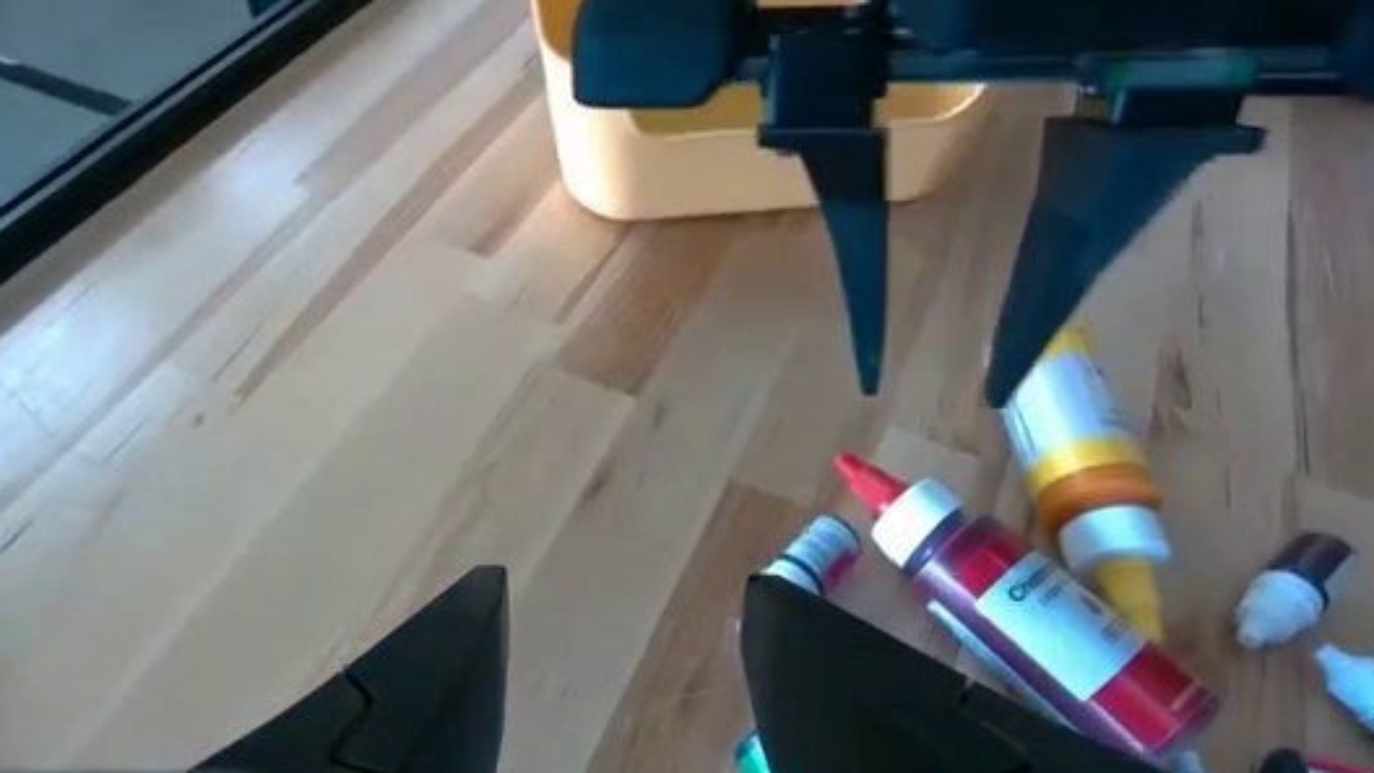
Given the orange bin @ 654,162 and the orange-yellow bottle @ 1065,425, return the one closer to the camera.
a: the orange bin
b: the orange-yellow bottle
b
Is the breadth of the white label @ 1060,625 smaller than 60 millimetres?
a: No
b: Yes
b
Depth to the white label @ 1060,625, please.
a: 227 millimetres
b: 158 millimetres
a
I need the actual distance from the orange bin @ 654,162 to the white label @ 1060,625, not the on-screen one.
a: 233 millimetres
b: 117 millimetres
a
